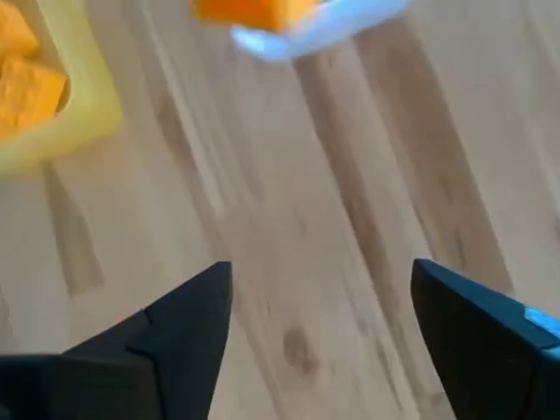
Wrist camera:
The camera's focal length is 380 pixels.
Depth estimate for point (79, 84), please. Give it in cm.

Depth: 21.9cm.

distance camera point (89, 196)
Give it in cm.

It's about 27.9cm away.

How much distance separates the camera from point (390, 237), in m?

The depth is 0.255m.

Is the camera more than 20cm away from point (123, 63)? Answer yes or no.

yes

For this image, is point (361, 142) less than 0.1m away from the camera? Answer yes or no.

no

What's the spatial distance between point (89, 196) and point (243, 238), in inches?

approx 4.7in

